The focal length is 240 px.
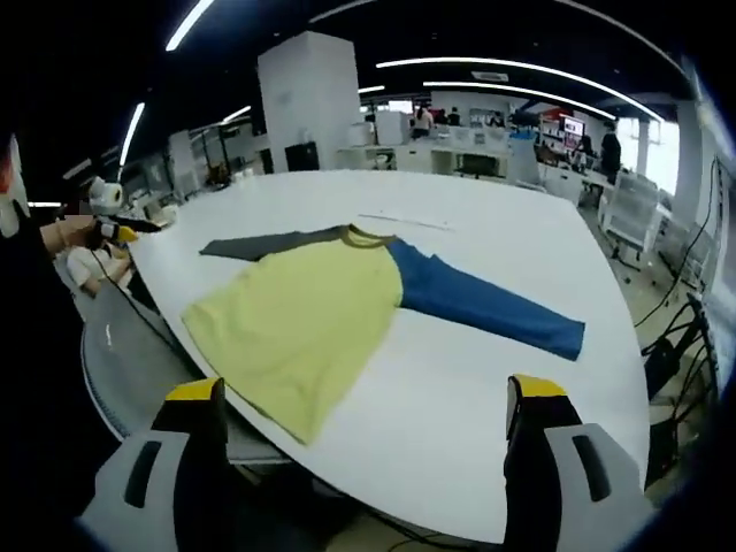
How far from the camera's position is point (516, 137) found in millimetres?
1633

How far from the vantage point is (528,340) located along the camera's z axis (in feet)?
0.917

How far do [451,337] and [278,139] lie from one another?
143.51 inches

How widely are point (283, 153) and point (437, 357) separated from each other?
11.757ft

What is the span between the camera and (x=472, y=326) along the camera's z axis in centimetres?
32.5

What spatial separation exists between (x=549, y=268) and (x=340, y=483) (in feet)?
1.714

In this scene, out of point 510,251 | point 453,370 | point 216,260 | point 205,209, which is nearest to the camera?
point 453,370

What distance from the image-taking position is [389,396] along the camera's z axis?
9.93 inches

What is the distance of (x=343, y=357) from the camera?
0.299m

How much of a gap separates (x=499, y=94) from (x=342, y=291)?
22.260ft

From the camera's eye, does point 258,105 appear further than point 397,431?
Yes

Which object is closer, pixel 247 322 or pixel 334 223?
pixel 247 322

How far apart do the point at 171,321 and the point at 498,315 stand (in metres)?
0.604

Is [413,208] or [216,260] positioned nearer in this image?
[216,260]

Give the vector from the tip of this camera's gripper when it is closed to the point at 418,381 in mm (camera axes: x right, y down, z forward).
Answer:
(52, 69, 136)

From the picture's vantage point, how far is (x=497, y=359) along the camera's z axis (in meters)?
0.269

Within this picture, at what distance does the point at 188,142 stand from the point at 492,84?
7455 millimetres

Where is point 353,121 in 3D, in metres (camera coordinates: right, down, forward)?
(-0.161, -2.270, 3.069)

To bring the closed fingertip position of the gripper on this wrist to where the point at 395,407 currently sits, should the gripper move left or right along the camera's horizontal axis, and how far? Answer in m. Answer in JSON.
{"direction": "right", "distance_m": 0.022}

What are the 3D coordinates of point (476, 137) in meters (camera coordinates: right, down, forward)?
(1.109, -1.369, 1.946)

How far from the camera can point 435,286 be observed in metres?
0.395

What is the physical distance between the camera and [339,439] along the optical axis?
8.32 inches

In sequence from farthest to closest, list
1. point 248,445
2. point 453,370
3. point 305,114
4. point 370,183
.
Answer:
1. point 305,114
2. point 370,183
3. point 453,370
4. point 248,445

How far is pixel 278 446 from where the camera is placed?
20.3 centimetres

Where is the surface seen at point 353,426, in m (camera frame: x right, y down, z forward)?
(-0.012, 0.161, 0.224)

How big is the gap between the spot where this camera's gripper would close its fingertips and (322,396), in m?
0.161

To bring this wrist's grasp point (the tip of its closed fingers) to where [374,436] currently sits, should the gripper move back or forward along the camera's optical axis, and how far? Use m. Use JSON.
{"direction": "forward", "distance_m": 0.085}
